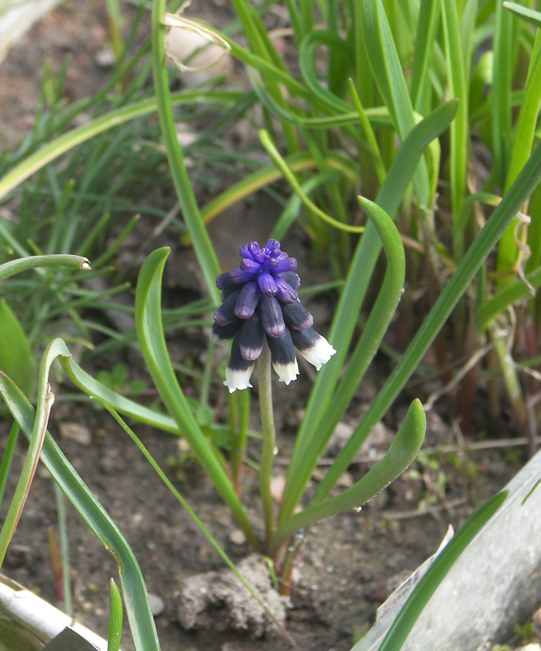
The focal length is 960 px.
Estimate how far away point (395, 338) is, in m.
0.278
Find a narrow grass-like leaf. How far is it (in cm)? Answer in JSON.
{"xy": [354, 303], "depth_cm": 20.9}
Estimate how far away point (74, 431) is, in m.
0.261
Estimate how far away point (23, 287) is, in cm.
26.7
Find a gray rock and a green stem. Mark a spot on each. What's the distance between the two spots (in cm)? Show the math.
Gray rock: pixel (230, 599), depth ≈ 21.5 cm
Green stem: pixel (267, 438), depth ≈ 19.8 cm
Difference across the image ≈ 3.9 cm
Depth difference = 21.5 − 19.8 = 1.7 cm
Total distance = √(difference across the image² + depth difference²) = √(3.9² + 1.7²) = 4.3 cm
